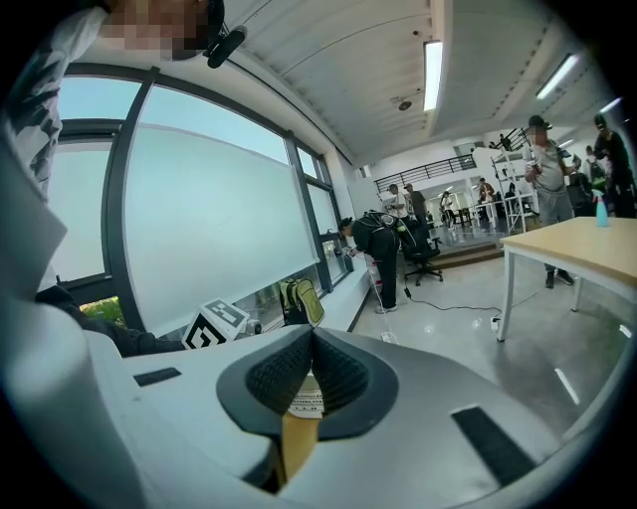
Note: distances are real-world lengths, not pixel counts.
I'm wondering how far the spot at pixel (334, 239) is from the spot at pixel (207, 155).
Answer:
approximately 1.85 meters
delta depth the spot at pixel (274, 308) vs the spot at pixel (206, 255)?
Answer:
approximately 0.48 meters
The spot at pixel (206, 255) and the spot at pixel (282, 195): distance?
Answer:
approximately 0.98 meters
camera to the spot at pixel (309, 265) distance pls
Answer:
approximately 1.61 meters
